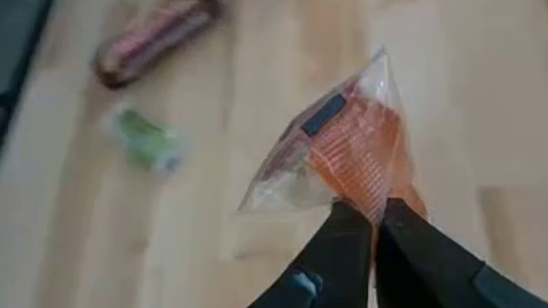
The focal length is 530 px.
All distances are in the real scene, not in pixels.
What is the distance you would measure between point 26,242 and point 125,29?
169 mm

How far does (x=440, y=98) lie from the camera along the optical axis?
0.856 ft

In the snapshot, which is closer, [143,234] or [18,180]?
[143,234]

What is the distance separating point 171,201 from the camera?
0.307 metres

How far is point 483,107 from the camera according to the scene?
247mm

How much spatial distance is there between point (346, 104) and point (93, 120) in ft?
0.975

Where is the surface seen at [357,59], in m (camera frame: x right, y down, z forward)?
(0.048, -0.054, 0.297)

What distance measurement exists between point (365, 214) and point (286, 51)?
24.0cm

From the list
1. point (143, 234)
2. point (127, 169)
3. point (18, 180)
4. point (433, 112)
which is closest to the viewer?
point (433, 112)

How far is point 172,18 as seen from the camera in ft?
1.174

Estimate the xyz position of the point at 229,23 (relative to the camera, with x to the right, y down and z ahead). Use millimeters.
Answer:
(-29, -89, 363)

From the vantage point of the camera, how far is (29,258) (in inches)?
13.12

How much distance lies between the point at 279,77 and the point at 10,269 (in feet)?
0.651

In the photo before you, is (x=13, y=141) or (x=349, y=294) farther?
(x=13, y=141)

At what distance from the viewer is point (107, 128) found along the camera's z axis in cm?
36.3

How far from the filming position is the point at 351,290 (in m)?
0.068

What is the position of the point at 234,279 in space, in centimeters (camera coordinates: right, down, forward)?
(-1.9, 6.1, 26.4)

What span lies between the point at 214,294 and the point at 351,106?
17.8cm

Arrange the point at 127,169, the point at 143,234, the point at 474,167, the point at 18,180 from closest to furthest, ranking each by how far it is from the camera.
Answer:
the point at 474,167 → the point at 143,234 → the point at 127,169 → the point at 18,180

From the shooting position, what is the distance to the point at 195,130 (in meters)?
0.326

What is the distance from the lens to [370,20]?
0.308m

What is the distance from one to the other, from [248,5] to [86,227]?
0.176 metres

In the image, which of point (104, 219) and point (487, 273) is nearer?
point (487, 273)
